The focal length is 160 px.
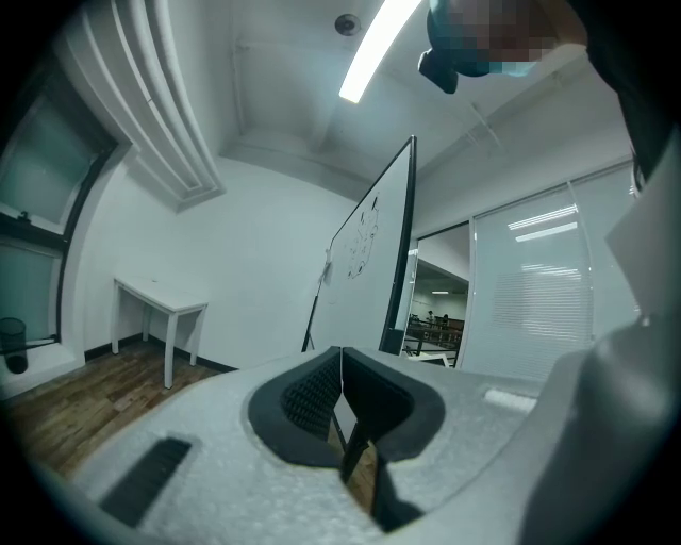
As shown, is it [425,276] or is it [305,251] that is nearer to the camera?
[305,251]

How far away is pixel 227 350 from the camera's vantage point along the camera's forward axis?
147.4 centimetres

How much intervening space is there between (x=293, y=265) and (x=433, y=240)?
2.122 meters

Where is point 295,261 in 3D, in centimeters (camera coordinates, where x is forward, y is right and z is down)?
(182.1, -52.6, -10.1)

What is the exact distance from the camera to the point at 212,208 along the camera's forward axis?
1.568m

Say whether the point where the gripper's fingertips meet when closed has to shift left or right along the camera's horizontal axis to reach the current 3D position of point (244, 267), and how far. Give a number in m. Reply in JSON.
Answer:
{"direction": "left", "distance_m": 1.081}

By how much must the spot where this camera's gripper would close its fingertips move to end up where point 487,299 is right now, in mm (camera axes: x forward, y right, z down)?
(1096, 1394, 230)

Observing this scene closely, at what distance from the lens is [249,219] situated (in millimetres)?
1702

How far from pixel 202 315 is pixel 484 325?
2.879m

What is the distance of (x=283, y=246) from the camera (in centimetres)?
179.7

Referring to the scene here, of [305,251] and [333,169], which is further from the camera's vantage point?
[333,169]

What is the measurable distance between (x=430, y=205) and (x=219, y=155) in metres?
3.242

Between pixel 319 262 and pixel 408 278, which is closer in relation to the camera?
pixel 319 262

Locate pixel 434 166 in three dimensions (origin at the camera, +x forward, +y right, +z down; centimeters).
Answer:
(221.9, 158.8, -175.4)

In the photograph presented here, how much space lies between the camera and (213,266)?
1.523 m

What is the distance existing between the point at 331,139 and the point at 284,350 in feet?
10.103

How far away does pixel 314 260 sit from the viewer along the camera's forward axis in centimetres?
189.2

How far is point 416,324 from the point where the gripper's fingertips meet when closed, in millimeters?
2537

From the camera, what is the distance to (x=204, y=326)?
1.423m

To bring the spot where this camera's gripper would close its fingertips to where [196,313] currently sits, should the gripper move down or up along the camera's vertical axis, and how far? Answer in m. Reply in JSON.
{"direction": "down", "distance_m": 0.428}

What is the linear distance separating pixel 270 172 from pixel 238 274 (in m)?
1.370

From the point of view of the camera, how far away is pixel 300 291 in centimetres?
180.1

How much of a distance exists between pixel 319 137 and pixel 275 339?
2.762 meters

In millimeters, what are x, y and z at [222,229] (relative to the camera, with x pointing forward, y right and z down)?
(1593, -1364, -472)

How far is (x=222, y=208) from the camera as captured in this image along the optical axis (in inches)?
63.44
